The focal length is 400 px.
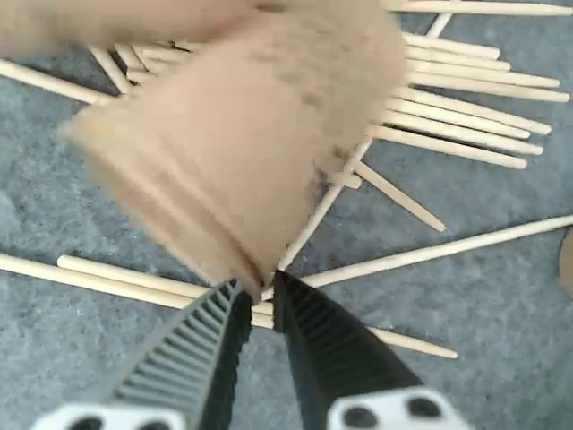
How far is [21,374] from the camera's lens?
0.544 ft

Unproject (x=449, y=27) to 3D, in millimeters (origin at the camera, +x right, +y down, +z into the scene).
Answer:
(86, -97, 211)

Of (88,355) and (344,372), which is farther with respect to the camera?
(88,355)

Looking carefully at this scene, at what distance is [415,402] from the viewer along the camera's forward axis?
0.250 ft

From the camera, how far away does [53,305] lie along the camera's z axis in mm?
168

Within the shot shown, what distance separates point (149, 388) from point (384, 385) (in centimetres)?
4.7

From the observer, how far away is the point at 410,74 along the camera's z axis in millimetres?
197

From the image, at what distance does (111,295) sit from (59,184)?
2.01 inches

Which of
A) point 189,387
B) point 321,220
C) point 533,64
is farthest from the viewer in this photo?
point 533,64

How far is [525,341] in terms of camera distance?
226 millimetres

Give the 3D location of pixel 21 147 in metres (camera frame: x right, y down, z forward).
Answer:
(-0.106, -0.027, 0.164)

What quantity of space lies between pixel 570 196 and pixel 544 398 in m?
0.116

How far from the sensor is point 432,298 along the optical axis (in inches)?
8.32

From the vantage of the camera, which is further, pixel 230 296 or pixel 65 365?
pixel 65 365

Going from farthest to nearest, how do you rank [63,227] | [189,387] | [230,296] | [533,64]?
[533,64], [63,227], [230,296], [189,387]

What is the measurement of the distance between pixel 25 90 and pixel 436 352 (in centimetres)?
22.2

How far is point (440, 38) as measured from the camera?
20.7 cm

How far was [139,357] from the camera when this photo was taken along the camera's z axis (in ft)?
0.295

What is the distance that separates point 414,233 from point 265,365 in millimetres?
99

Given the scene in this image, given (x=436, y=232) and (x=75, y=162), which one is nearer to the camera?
(x=75, y=162)

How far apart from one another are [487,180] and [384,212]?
0.063m

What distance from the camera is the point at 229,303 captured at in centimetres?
11.1

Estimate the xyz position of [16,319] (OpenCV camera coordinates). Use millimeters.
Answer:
(-109, 43, 165)
